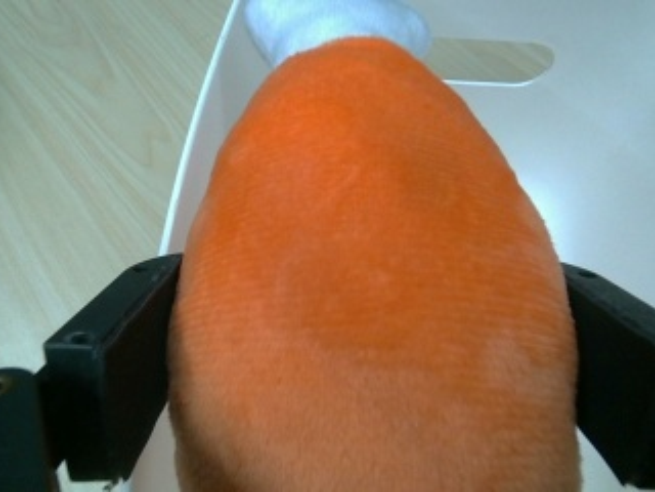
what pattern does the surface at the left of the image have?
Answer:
light wood grain
Find the distance between point (334, 277) and point (475, 345). (in metres) Leave out the unit.
Answer:
0.021
How far does point (602, 191) lie from the point of view of this shot (metres)? Leave out the unit.
Answer:
0.249
How far does the point at (373, 277) lie from the point of view of this shot (metres)? Leave out the unit.
Answer:
0.063
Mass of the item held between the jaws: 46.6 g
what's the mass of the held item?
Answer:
46.6 g
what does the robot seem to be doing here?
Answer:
picking or placing a soft item
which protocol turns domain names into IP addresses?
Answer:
DNS
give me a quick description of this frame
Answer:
A black gripper holds a fuzzy orange plush-like object over a white container with a cutout handle, on a light wood-grain surface.
